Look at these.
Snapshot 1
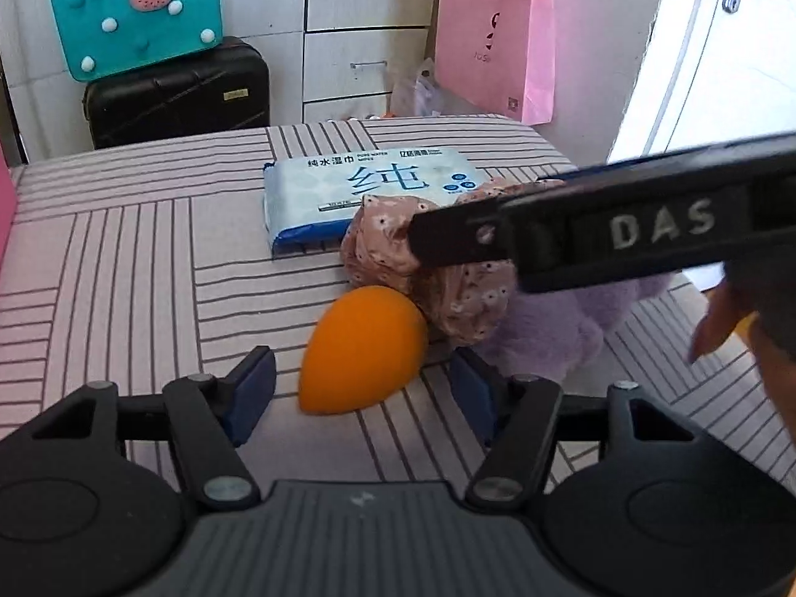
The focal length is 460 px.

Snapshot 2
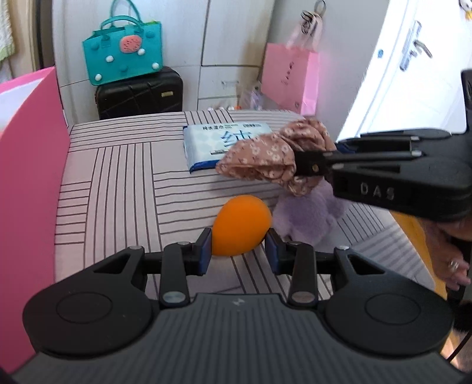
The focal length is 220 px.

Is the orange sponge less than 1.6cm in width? No.
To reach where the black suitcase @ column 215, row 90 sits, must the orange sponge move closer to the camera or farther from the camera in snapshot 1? Farther.
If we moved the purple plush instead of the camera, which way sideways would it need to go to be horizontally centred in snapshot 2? Left.
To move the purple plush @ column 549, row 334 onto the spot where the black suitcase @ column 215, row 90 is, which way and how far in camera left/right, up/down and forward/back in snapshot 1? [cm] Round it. 33cm left; 32cm up; 62cm forward.
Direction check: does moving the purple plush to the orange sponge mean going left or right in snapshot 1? Left.
